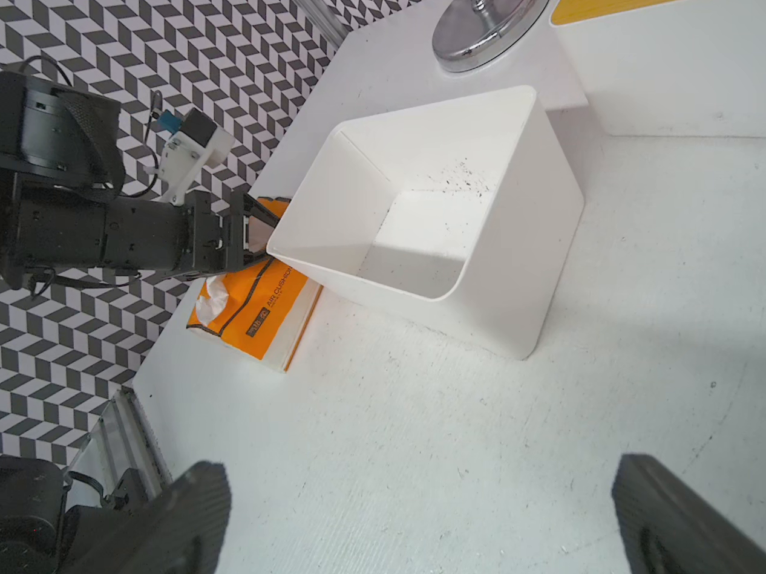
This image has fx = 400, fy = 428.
Question: For this frame, decide whether the end effector is aligned with the tub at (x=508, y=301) to within 1.2 inches.
Answer: No

Question: Along the approach axis only, how far from the fingertips to the tub (inches)?
Answer: Roughly 4.8 inches

